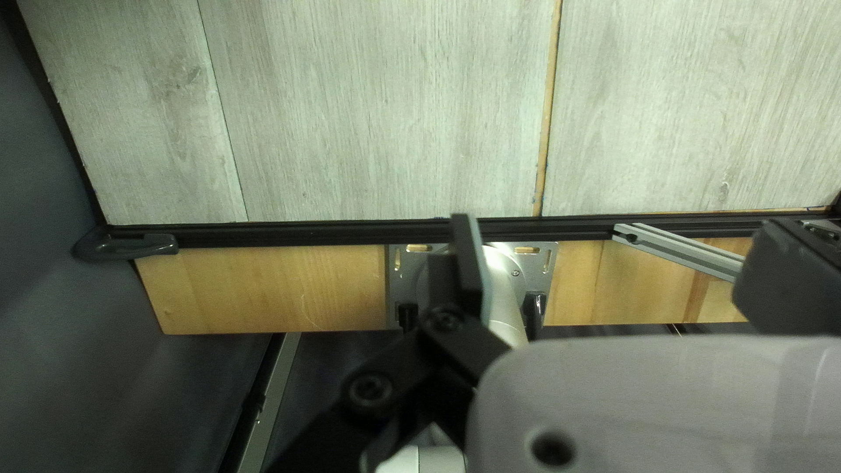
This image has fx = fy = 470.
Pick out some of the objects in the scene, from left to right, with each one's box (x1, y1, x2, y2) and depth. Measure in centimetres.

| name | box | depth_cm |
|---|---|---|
| wooden board | [18, 0, 247, 224] | 44.2 |
| wooden board | [136, 246, 386, 334] | 55.5 |
| wooden board | [199, 0, 556, 221] | 45.0 |
| wooden board | [544, 0, 841, 215] | 44.3 |
| wooden board | [545, 238, 751, 325] | 54.5 |

